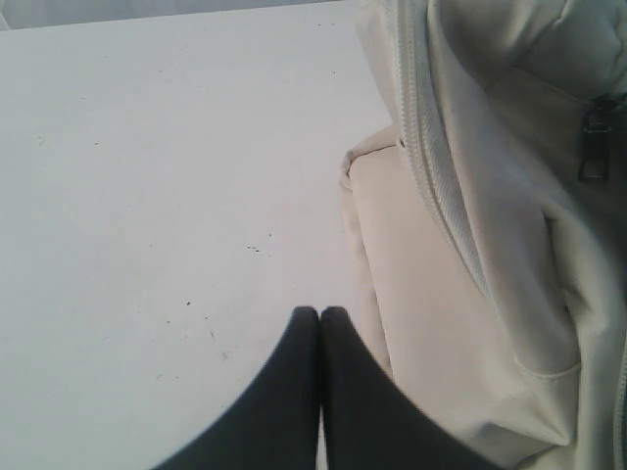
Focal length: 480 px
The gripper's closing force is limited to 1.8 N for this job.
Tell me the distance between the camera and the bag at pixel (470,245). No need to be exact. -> 159 mm
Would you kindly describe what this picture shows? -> A pale, cream-coloured fabric item with a zipper, which looks like an open bag, lies on a white surface with small dark marks, with a dark pointed gripper part at the bottom of the view.
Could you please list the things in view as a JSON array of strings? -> ["pale fabric item with a zipper", "white surface with small dark marks", "dark pointed gripper part"]
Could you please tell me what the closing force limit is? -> 1.8 N
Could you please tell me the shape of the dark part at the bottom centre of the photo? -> Roughly triangular, tapering upwards
